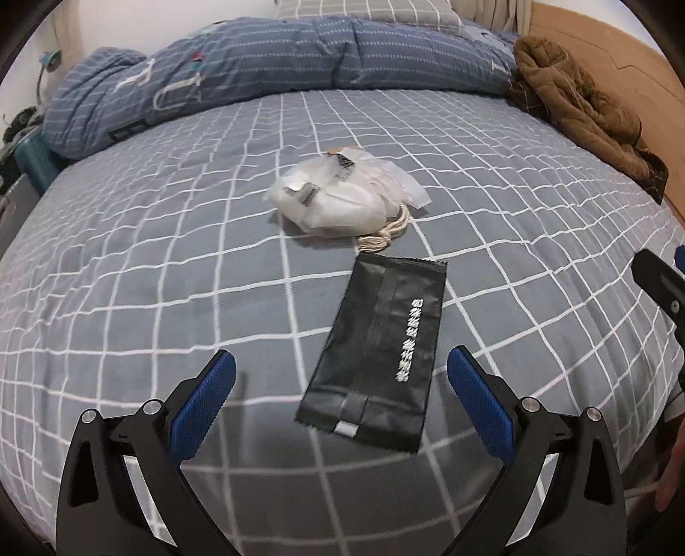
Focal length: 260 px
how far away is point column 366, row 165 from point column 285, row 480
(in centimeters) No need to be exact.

21 centimetres

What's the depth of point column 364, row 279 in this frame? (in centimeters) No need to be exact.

16 centimetres

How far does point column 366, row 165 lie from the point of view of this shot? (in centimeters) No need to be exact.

19 centimetres

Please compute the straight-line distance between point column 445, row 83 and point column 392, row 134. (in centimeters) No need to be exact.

50 centimetres

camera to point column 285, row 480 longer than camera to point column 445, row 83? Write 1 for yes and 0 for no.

0

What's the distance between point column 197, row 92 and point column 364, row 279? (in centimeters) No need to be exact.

68 centimetres

